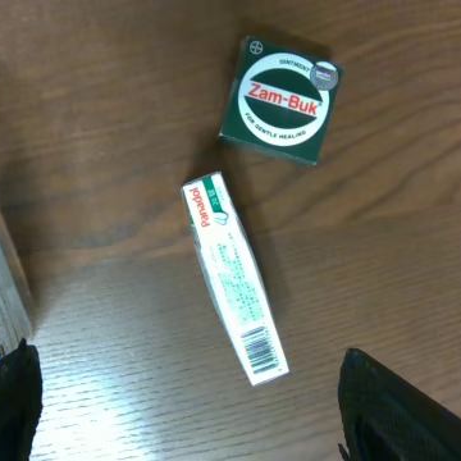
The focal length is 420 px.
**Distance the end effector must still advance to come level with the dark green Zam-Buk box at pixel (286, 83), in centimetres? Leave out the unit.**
19.2

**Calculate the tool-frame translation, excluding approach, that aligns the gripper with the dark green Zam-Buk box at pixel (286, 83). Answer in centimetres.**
right by 5.7 and up by 4.7

